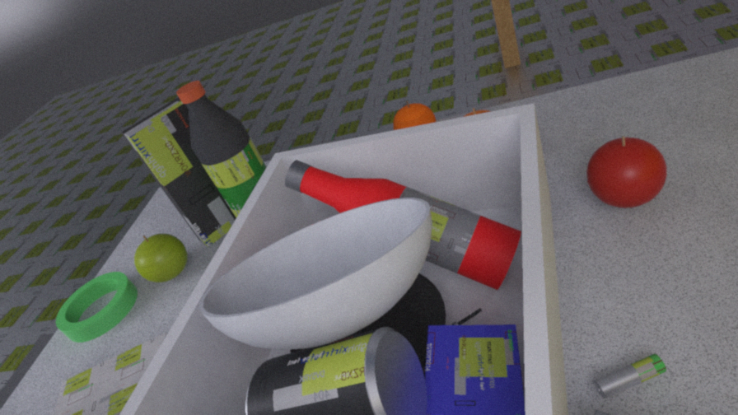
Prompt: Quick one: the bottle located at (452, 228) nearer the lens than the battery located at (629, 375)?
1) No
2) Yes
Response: 1

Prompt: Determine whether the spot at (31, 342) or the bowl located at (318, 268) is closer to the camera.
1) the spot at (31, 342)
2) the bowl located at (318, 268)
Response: 2

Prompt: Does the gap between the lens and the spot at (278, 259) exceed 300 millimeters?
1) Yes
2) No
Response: 1

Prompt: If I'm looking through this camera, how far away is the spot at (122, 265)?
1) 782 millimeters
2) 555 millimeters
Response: 1

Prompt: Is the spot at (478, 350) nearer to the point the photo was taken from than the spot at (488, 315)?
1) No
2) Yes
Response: 2

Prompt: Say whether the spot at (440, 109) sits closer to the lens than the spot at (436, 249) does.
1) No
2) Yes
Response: 1

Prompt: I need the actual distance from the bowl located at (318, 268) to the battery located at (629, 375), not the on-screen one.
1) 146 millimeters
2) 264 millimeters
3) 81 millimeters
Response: 2

